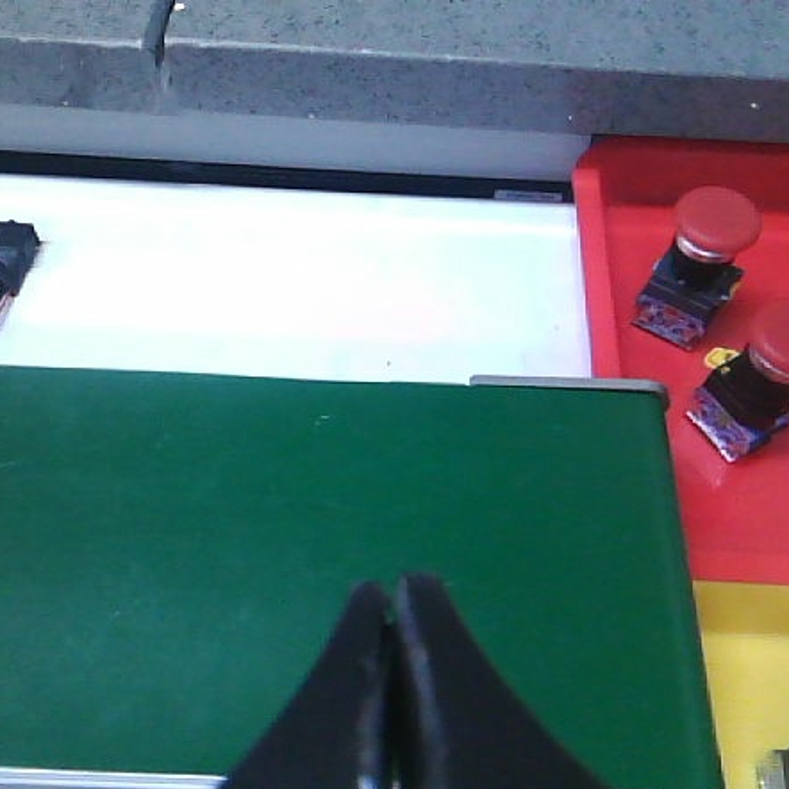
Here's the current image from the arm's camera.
Before grasping the red button at (716, 218), does the gripper need to go left?
no
Tell me the along-axis distance from the gripper's tips to the red button at (716, 218). A rough figure will do. Use a full sentence.
In the pointing direction, the distance still to close between the jaws and the red button at (716, 218) is 29cm.
